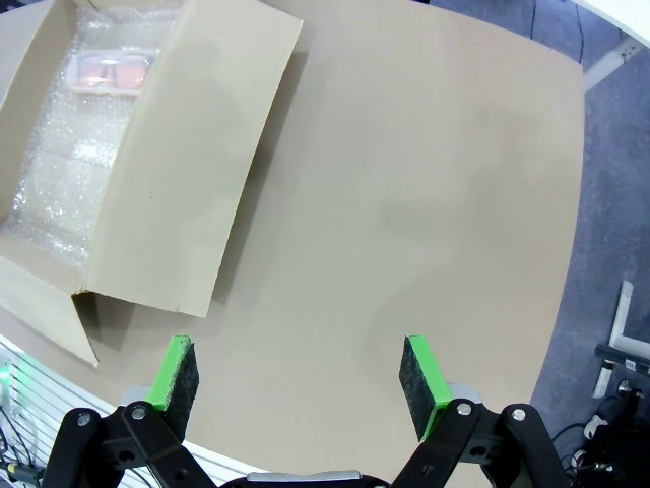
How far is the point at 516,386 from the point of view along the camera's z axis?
0.355 meters

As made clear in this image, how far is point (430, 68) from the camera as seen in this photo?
377 millimetres

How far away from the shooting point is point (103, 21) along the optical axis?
1.258 feet

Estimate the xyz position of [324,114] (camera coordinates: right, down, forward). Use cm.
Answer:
(-0.1, -14.9, 38.2)

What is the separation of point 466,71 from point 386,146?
14.2cm

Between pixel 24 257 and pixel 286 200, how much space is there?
0.321 meters

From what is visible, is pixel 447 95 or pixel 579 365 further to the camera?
pixel 579 365

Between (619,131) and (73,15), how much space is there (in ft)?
6.251

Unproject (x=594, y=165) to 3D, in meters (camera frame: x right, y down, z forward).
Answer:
(1.130, -0.359, 1.217)

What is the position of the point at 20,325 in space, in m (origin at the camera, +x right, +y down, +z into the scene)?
(-0.459, 0.113, 0.406)

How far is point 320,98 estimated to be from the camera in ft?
1.259

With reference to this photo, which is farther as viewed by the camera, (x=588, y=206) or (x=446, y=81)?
(x=588, y=206)

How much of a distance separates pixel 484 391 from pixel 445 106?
32.0 centimetres

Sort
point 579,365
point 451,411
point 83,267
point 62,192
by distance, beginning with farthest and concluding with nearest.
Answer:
point 579,365
point 62,192
point 83,267
point 451,411

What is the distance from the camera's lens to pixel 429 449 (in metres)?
0.073

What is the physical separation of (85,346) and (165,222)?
17.6 centimetres

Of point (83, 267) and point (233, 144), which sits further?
point (83, 267)

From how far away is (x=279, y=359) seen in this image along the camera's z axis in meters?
0.376

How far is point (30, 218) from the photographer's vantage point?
39.7cm

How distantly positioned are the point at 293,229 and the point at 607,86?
1756 millimetres

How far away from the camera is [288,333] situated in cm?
37.6

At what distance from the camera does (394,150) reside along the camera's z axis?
0.376m

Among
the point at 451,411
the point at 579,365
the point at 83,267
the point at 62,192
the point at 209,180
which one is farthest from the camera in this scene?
the point at 579,365
